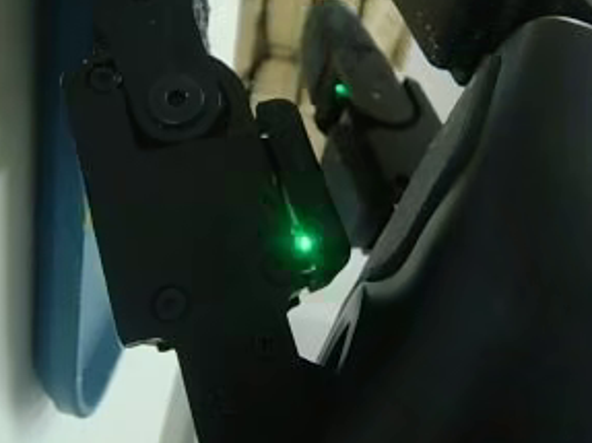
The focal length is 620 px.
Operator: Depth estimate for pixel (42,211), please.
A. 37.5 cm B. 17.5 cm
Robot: B
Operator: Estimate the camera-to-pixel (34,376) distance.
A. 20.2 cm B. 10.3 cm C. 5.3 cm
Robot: A
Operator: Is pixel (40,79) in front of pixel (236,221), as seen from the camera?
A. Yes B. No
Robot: B
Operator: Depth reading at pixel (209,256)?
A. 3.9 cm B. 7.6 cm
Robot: B
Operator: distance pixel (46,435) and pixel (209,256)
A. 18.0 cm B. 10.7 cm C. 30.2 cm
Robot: A
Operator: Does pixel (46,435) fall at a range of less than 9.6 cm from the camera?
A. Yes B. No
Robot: B
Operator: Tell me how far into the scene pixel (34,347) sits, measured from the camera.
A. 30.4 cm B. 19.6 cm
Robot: B
